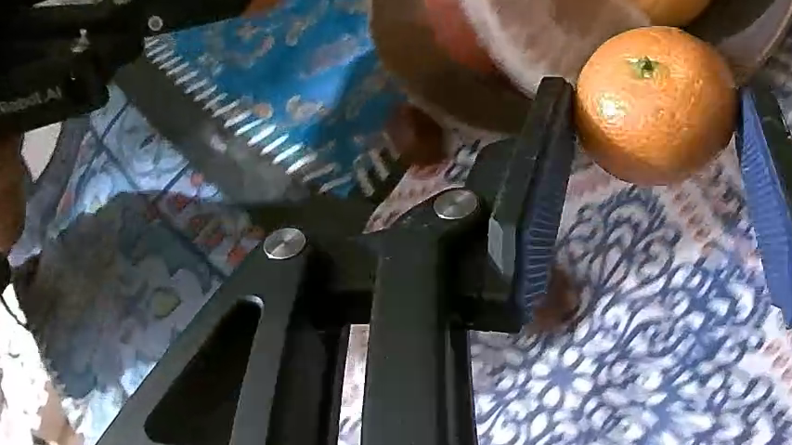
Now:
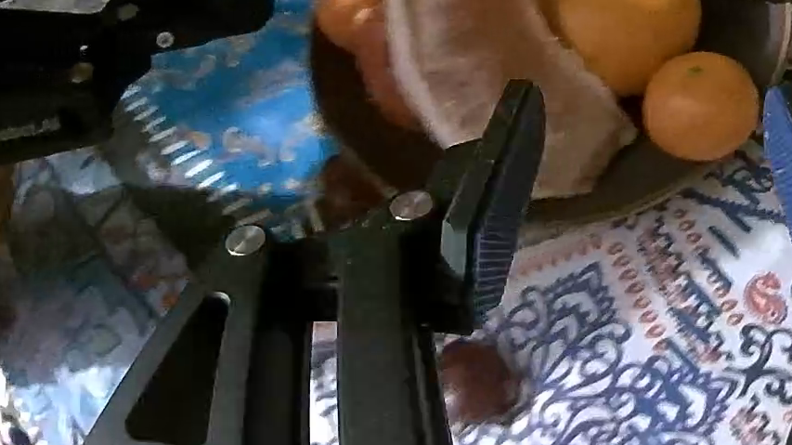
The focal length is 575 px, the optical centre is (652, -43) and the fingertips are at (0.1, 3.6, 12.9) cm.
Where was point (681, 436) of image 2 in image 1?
[734, 330]
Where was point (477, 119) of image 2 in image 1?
[540, 42]
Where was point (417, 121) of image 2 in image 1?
[486, 50]
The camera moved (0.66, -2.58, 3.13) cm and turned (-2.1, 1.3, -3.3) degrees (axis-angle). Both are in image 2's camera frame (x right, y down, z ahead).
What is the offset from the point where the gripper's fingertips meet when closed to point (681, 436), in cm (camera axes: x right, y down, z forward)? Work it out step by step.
Match in image 1: (734, 330)
Lens distortion: too large to triangulate
Depth ≈ 12.0 cm
Right of the camera ≈ 0.8 cm
Down from the camera ≈ 13.5 cm
Offset = (right, down, depth) − fingertips = (0.8, 13.5, 12.0) − (0.1, 3.6, 12.9) = (0.7, 9.9, -0.9) cm
Is that point where the fingertips would close? no
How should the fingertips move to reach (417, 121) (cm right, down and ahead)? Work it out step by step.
Match in image 1: (486, 50)
Lens distortion: too large to triangulate
Depth ≈ 16.9 cm
Right of the camera ≈ -7.6 cm
Down from the camera ≈ 5.3 cm
Offset = (right, down, depth) − fingertips = (-7.6, 5.3, 16.9) − (0.1, 3.6, 12.9) = (-7.7, 1.7, 4.0) cm
Is that point where the fingertips would close? no
